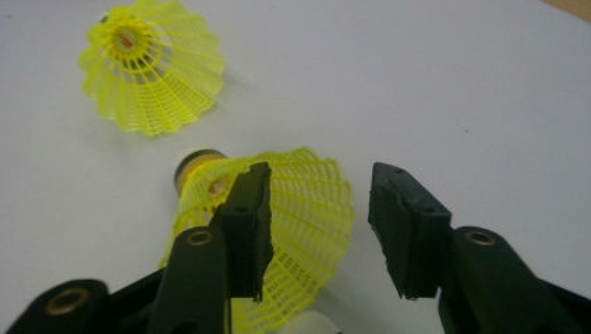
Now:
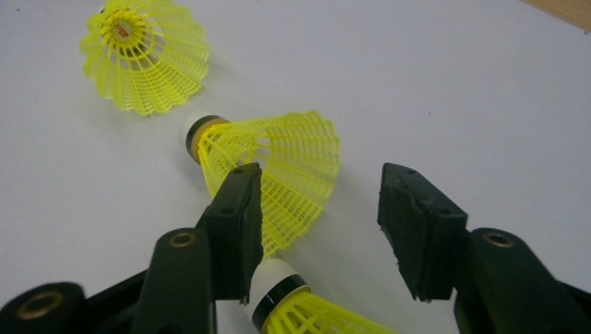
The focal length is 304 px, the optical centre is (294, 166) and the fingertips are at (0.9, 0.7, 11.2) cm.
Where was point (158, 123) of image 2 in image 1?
[166, 144]
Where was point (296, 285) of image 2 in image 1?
out of view
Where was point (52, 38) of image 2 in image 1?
[49, 48]
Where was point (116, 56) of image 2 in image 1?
[119, 68]
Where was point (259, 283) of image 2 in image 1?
out of view
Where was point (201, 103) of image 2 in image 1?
[214, 121]
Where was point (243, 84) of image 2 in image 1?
[260, 99]
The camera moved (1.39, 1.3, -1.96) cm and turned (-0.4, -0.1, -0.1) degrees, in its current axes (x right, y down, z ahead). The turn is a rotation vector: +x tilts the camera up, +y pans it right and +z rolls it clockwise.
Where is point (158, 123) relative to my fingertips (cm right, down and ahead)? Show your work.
In image 1: (166, 144)
Lens distortion: small
With the camera's turn undone = (166, 144) rotated by (0.4, 0.1, 0.1) degrees = (167, 142)
Disparity in y = 142 - 123 = 19 px
Pixels from centre = 142 - 166 = -24 px
Depth = (focal length * move down - pixels from centre * move ahead) / disparity = (304 * 1.3 - (-24) * (-1.96)) / 19 = (395.2 - 47.04) / 19 = 348.16 / 19 = 18.3 cm
Right of the camera: about -8.3 cm
Down from the camera: about -2.7 cm
Offset = (right, down, depth) - fingertips = (-8.3, -2.7, 18.3) - (0.9, 0.7, 11.2) = (-9.2, -3.4, 7.1) cm
Would the fingertips close on that exact spot? no
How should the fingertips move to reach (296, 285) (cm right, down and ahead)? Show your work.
In image 1: out of view, so can't triangulate
Depth by eye: about 11.8 cm
Right of the camera = (x - centre x) * depth / focal length = (296 - 294) * 11.8 / 304 = 0.1 cm
Down from the camera = (y - centre y) * depth / focal length = (285 - 166) * 11.8 / 304 = 4.6 cm
Offset = (right, down, depth) - fingertips = (0.1, 4.6, 11.8) - (0.9, 0.7, 11.2) = (-0.8, 3.9, 0.6) cm
Would the fingertips close on that exact spot? no
